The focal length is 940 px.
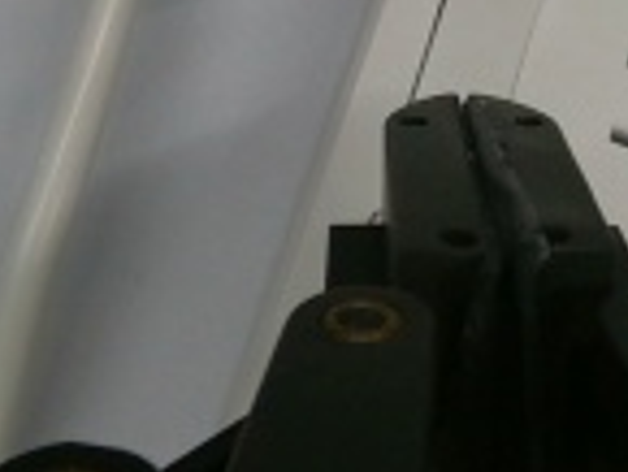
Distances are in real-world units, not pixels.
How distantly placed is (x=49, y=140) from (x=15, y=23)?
35mm

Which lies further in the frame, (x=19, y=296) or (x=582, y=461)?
(x=19, y=296)

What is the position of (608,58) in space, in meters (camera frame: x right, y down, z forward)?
(0.044, -0.027, 0.136)

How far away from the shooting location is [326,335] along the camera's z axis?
73 mm

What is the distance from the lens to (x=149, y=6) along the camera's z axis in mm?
158

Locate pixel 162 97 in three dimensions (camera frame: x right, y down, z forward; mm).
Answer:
(-24, -23, 154)

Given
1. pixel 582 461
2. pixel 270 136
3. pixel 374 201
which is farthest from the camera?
pixel 270 136

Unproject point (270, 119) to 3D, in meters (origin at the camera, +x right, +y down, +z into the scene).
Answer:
(-0.007, -0.019, 0.155)

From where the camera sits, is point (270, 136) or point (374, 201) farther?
point (270, 136)

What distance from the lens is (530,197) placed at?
8.3 cm

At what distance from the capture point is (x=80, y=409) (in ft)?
0.46

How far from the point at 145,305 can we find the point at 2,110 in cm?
3.8

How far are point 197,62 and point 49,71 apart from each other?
0.02 meters

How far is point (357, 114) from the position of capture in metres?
0.13

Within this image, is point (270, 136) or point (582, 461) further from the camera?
point (270, 136)

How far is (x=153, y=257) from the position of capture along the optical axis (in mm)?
148

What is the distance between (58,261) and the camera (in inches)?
5.03

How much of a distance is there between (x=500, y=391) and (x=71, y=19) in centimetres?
10.5

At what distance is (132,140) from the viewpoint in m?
0.15

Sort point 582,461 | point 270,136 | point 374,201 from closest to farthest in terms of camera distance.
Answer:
point 582,461 → point 374,201 → point 270,136

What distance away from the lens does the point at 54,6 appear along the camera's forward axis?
0.16 metres

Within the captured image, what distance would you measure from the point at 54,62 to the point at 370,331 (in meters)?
0.10

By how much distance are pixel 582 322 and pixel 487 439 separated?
0.54 inches
